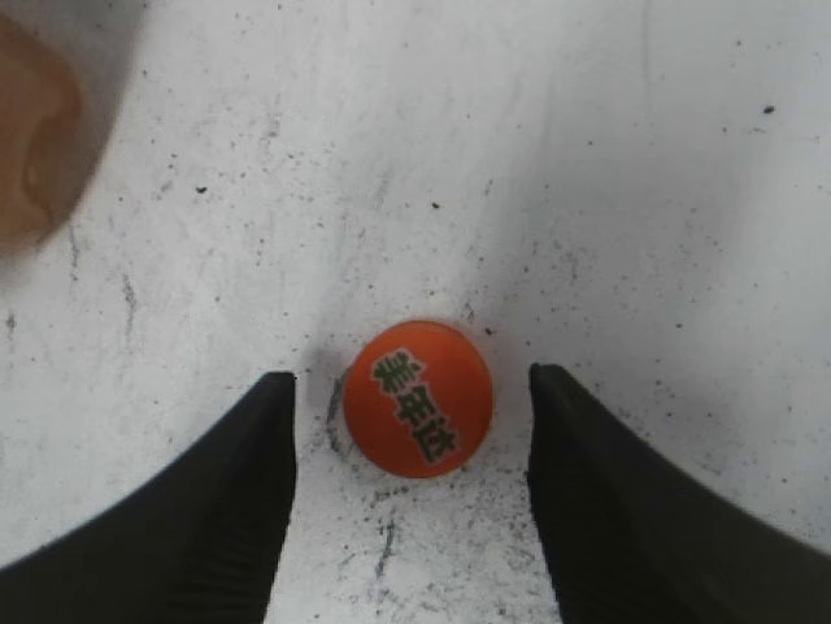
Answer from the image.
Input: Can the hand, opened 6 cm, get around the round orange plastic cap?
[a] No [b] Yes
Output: b
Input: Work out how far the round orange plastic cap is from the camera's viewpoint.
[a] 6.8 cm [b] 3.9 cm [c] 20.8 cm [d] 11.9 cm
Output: d
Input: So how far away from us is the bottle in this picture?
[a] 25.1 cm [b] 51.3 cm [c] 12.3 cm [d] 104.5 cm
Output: c
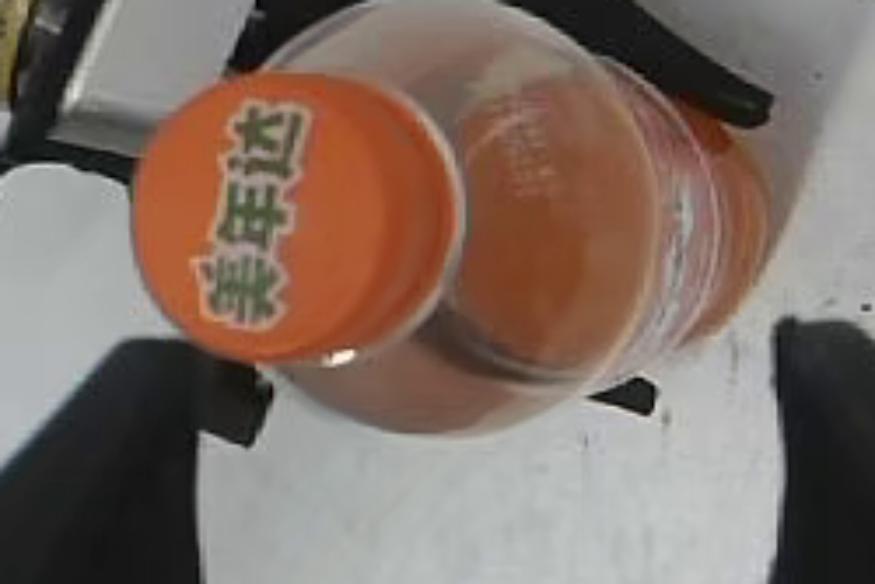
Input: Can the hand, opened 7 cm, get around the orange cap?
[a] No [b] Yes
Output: b
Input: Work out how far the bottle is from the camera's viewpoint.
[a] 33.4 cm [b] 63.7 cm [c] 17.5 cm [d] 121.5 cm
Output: c
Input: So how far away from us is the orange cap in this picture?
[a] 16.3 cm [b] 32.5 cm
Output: a
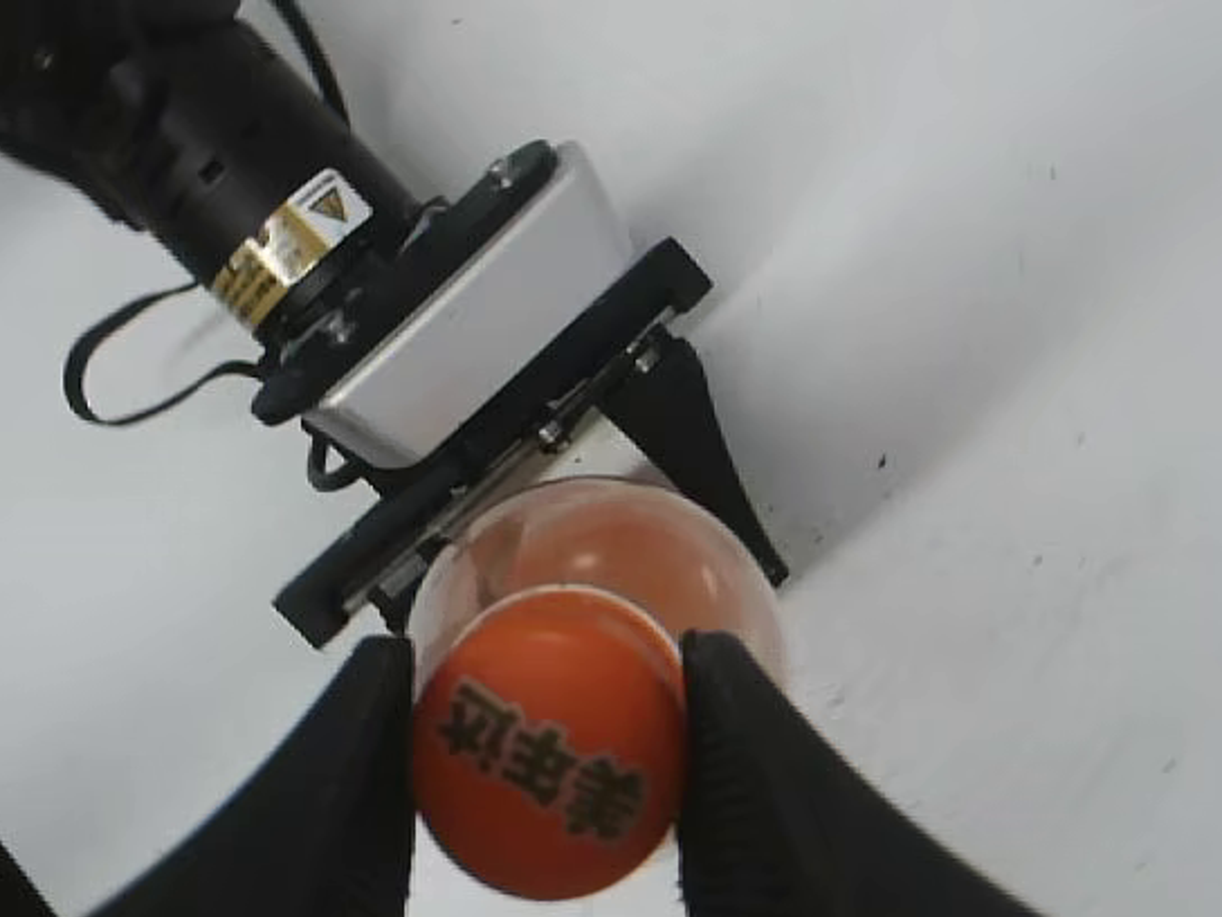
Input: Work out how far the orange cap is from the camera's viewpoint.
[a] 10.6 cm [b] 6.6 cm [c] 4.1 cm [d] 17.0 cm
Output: a
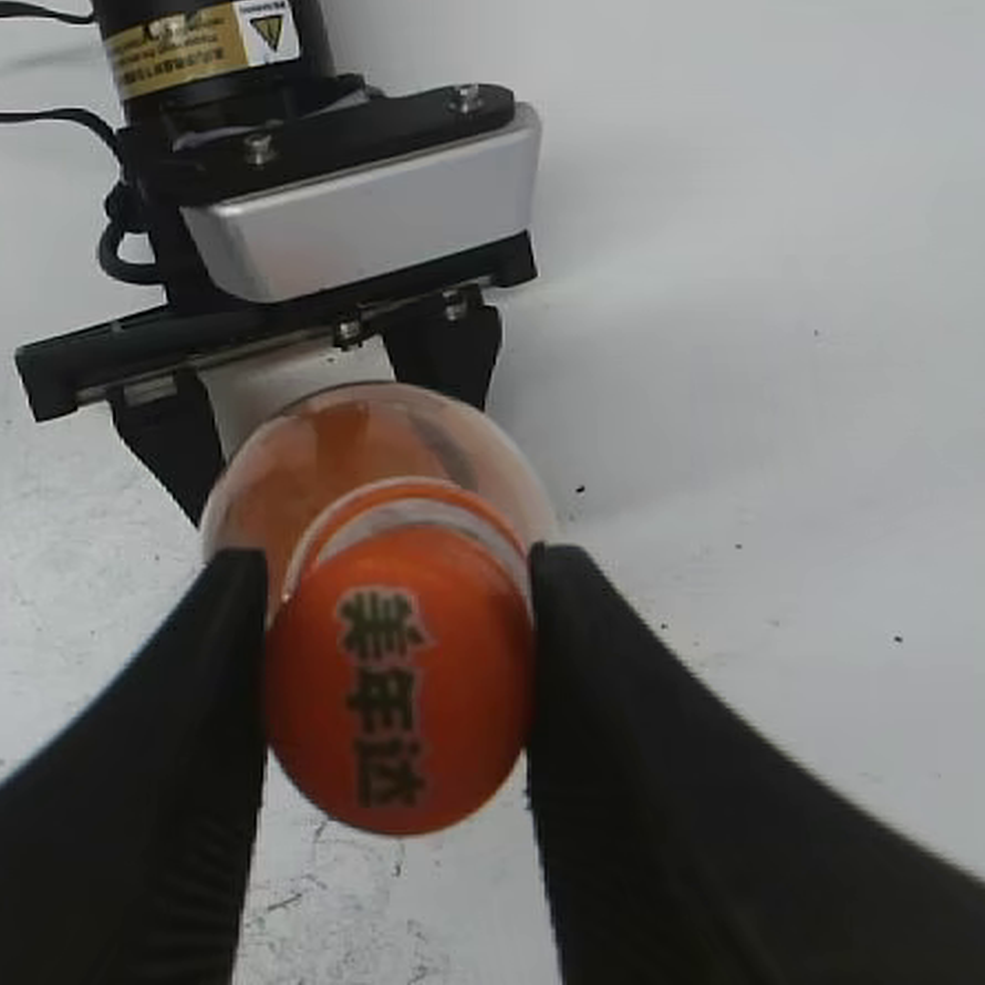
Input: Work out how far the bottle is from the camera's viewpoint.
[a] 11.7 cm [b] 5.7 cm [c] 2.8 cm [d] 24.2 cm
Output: a
